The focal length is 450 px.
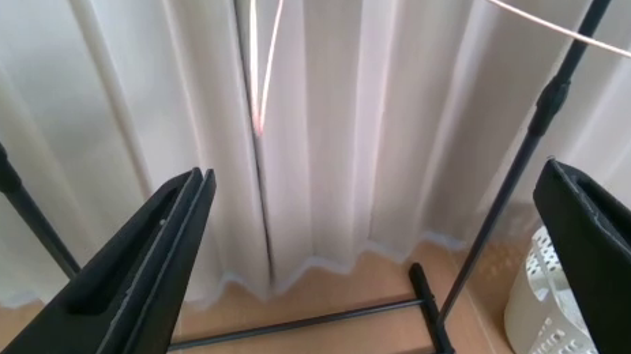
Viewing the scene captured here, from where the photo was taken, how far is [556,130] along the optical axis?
3.559 feet

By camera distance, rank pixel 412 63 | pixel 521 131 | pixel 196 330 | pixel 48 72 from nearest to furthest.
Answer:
pixel 48 72 < pixel 412 63 < pixel 521 131 < pixel 196 330

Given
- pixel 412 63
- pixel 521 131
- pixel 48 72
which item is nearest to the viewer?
pixel 48 72

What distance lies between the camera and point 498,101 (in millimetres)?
993

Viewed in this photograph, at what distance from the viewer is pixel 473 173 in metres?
1.168

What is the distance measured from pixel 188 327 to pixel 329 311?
39.7cm

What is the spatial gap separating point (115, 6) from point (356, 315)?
96.7 cm

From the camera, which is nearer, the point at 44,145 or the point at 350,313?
the point at 44,145

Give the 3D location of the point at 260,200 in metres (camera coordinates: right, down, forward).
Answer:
(-0.122, 0.055, 1.018)

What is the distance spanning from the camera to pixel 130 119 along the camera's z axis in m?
0.783

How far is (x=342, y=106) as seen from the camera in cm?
88.3

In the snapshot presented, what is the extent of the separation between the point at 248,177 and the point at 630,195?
1.257m

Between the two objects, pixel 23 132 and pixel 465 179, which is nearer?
pixel 23 132

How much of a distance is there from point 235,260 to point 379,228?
42.6cm

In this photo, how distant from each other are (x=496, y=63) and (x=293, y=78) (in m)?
0.441

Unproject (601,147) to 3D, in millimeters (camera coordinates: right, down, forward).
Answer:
(777, -80, 1163)

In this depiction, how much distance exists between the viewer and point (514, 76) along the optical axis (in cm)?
93.4

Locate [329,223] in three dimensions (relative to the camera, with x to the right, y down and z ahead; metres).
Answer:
(0.038, 0.127, 1.192)

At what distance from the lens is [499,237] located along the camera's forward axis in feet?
4.736

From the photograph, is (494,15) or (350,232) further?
(350,232)

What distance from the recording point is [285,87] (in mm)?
832

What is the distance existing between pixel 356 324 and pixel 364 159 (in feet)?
1.705

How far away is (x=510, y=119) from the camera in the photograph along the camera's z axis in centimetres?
101.0
